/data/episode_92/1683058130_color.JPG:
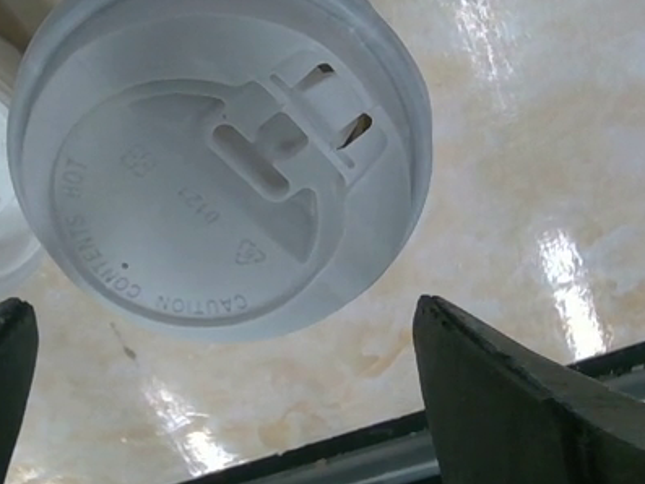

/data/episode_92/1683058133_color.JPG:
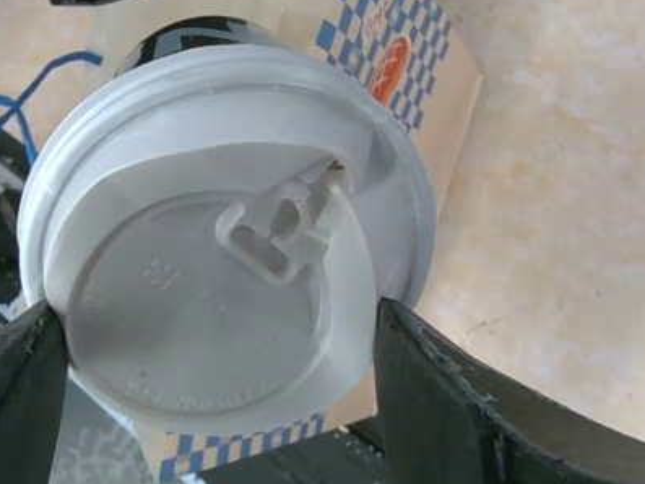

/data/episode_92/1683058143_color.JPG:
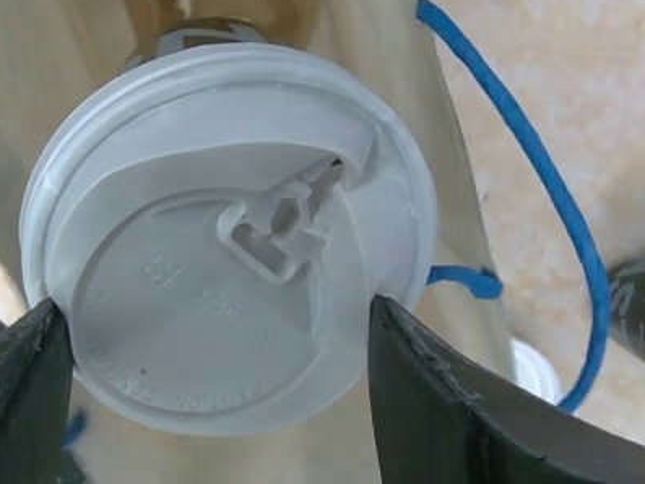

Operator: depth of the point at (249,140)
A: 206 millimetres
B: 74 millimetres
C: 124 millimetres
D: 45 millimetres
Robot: C
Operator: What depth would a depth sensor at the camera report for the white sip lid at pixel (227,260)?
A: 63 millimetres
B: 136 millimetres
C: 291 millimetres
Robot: B
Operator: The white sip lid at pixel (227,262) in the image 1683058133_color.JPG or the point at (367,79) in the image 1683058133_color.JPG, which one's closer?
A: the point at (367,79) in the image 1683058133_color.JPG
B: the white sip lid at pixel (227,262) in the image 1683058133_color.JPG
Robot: B
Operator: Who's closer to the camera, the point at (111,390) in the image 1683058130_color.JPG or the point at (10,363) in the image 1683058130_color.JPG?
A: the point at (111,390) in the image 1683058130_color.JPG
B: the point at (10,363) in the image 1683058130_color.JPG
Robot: B
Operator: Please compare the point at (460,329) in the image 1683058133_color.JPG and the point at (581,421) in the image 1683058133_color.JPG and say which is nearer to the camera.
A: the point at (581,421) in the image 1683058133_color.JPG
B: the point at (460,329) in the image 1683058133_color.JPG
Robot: A
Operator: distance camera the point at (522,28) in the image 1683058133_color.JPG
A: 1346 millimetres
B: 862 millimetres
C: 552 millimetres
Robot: C
